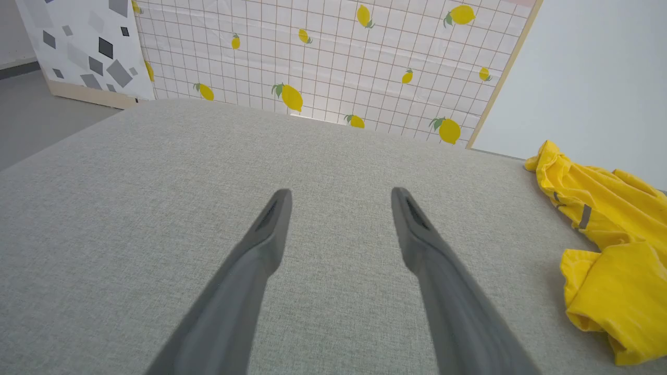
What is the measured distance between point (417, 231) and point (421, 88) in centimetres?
87.3

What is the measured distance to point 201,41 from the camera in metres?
0.856

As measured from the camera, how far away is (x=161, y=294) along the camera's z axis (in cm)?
17.2

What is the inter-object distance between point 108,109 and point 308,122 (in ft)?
3.646

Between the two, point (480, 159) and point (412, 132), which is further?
point (412, 132)

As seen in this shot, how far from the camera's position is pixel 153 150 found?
0.299 metres

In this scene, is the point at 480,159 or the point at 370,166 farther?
the point at 480,159

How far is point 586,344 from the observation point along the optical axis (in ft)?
0.591

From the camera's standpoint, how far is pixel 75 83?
1013 millimetres

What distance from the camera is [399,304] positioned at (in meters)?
0.188

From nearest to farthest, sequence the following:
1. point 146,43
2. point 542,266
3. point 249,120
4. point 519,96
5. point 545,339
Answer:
point 545,339, point 542,266, point 249,120, point 146,43, point 519,96

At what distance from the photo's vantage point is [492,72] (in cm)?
78.7

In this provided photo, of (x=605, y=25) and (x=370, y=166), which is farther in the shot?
(x=605, y=25)

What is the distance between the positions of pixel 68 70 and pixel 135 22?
0.433 metres

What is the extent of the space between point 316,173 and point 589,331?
0.280 meters

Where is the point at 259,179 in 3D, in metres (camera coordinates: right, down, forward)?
(-0.079, 0.001, 0.276)

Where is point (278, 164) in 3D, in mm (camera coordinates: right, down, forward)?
(-65, -17, 303)

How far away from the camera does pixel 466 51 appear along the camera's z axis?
2.518 feet

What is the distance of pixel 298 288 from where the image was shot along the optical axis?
18.8cm

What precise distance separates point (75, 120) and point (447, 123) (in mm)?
1423

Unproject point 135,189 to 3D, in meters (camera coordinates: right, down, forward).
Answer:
(-0.193, 0.011, 0.244)

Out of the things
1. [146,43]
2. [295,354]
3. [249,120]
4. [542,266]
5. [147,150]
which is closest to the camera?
[295,354]

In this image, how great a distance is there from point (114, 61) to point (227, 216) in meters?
1.127
